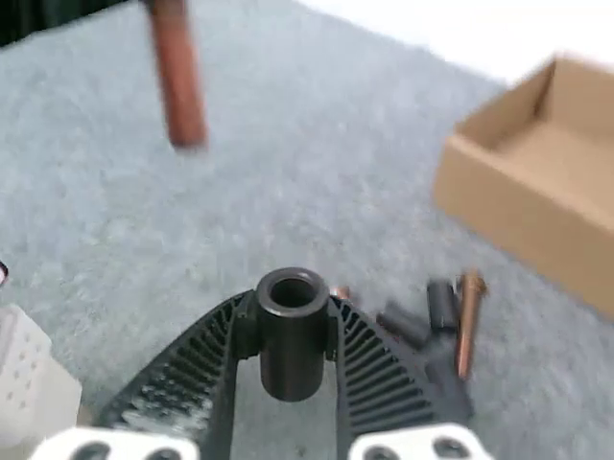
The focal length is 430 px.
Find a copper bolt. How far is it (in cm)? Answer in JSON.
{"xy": [472, 285], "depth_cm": 29.9}
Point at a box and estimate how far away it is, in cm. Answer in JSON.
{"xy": [531, 189], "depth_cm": 28.5}
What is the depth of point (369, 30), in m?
0.574
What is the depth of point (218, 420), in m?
0.085
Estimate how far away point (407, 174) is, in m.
0.391
